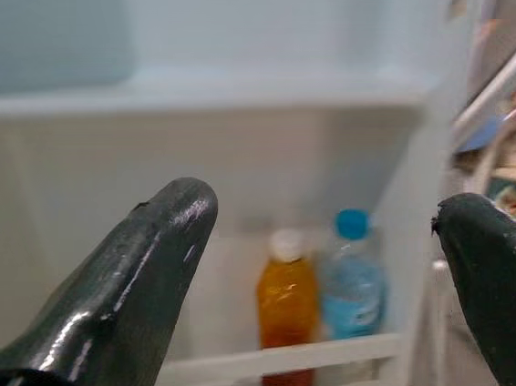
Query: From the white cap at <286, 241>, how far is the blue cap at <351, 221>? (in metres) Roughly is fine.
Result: 0.06 metres
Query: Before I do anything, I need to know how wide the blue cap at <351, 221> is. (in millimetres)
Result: 27 millimetres
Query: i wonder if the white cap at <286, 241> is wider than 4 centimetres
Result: no
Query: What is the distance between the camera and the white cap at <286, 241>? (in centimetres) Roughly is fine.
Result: 33 centimetres
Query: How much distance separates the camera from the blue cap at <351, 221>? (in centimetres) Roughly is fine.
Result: 30 centimetres
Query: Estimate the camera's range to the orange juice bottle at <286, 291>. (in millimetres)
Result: 324 millimetres
